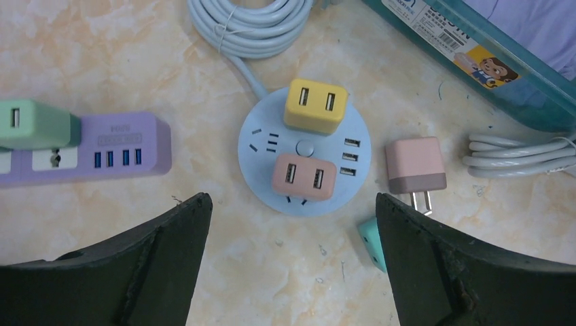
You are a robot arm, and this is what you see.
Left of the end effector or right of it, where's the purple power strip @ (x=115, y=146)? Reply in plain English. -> The purple power strip @ (x=115, y=146) is positioned to the gripper's left.
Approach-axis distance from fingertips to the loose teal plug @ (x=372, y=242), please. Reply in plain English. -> Counting only the direction the gripper points, the loose teal plug @ (x=372, y=242) is ahead of the jaw tips by 0.8 inches.
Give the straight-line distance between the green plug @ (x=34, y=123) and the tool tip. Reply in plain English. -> The gap from the gripper tips to the green plug @ (x=34, y=123) is around 6.8 inches.
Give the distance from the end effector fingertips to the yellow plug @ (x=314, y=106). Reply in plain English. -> Right now, the yellow plug @ (x=314, y=106) is 2.9 inches from the gripper tips.
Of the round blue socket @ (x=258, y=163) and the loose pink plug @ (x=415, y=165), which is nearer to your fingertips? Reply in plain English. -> Out of the round blue socket @ (x=258, y=163) and the loose pink plug @ (x=415, y=165), the TCP is closer to the round blue socket.
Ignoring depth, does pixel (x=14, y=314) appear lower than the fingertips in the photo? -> Yes.
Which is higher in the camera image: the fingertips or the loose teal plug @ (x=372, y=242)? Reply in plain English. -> In the camera image, the fingertips appear higher than the loose teal plug @ (x=372, y=242).
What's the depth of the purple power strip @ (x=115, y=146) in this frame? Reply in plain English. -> In camera coordinates, the purple power strip @ (x=115, y=146) has a depth of 9.0 inches.
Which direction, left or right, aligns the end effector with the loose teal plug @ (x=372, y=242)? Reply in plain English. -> Relative to the gripper, the loose teal plug @ (x=372, y=242) is on the right.
